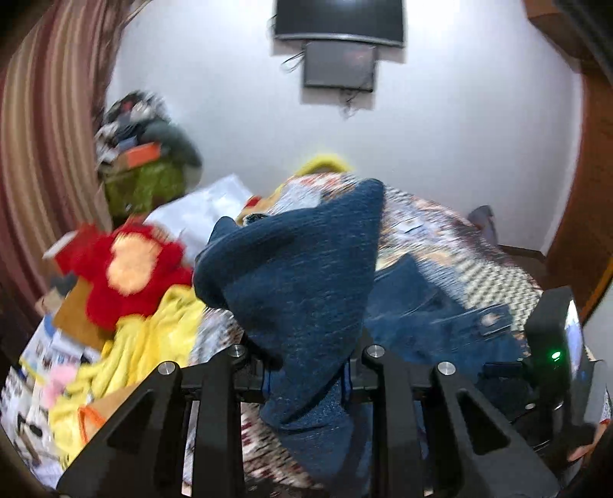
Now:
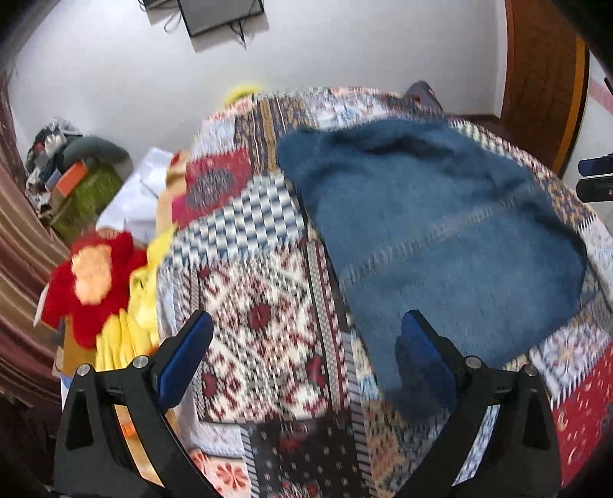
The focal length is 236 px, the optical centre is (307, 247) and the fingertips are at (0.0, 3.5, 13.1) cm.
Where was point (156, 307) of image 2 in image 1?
[195, 339]
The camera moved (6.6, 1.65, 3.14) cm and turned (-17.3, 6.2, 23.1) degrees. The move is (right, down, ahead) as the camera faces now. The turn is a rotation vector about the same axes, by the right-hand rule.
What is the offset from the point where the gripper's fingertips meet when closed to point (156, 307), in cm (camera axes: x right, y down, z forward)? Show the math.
Same point in image 1: (195, 339)
Lens distortion: too large to triangulate
Estimated depth ≈ 26.0 cm
Right of the camera ≈ -20.0 cm
Down from the camera ≈ 7.9 cm
From the fingertips = (right, down, depth) - fingertips = (-20.0, 7.9, 26.0) - (0.0, 3.5, 13.1) = (-20.0, 4.4, 12.9) cm
If I closed now, would that point be between the fingertips? no
